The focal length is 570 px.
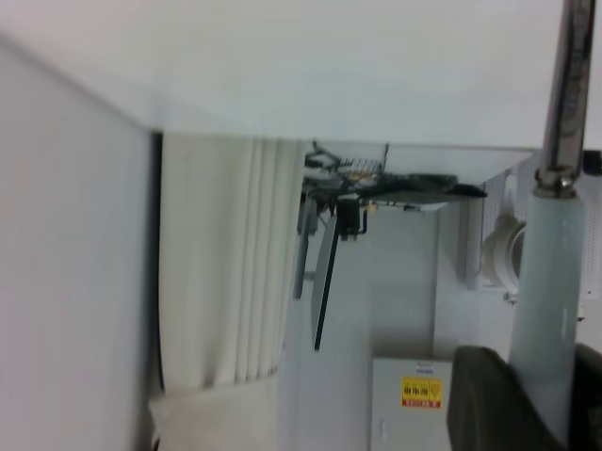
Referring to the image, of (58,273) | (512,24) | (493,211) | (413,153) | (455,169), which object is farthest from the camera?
(493,211)

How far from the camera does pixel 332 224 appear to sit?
1.600 meters

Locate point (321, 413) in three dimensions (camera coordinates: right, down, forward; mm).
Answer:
(89, 809, 2460)

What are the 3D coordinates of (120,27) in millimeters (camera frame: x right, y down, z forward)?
(-118, -129, 376)

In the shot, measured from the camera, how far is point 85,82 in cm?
49.8

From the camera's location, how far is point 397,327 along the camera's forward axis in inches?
96.39

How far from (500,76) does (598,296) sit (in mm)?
2111

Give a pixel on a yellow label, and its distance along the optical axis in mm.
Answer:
[421, 391], 2392 mm

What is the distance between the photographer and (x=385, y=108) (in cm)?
52.3

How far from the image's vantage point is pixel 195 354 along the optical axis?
0.696 meters

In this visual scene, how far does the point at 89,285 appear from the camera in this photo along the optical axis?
22.26 inches

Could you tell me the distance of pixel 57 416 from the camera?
51.9 cm

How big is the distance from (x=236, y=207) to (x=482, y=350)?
0.587 meters

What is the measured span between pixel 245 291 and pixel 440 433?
6.376 feet

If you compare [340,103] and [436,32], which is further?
[340,103]

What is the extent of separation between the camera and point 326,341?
8.160ft

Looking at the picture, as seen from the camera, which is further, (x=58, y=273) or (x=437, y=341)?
(x=437, y=341)

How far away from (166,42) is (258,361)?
1.478 ft

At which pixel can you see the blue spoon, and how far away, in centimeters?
[551, 311], 11.4 centimeters

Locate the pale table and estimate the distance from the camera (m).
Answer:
[330,66], 0.422 m
